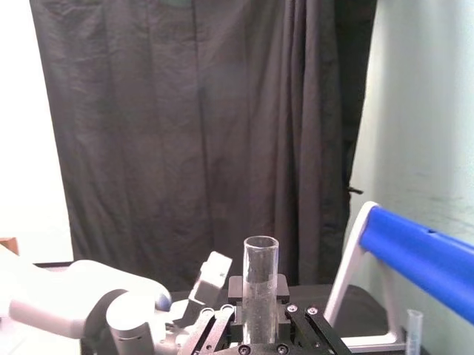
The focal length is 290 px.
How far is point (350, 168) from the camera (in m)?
1.095
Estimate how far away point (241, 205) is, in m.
1.204
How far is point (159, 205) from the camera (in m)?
1.224
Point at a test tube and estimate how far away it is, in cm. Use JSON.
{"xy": [255, 314], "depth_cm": 14.3}
